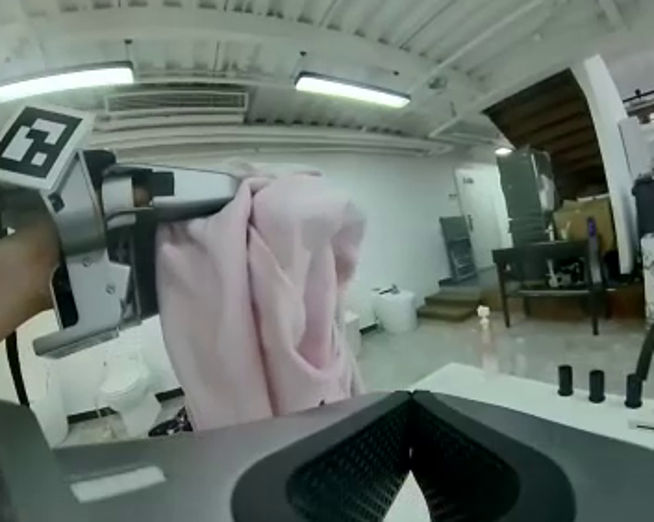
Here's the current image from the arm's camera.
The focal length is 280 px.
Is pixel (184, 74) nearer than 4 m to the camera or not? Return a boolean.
true
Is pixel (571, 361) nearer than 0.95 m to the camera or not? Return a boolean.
false
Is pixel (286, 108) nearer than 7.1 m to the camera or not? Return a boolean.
true
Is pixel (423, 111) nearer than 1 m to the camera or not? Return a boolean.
false
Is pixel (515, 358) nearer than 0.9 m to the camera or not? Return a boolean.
false
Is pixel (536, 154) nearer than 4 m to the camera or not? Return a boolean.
true
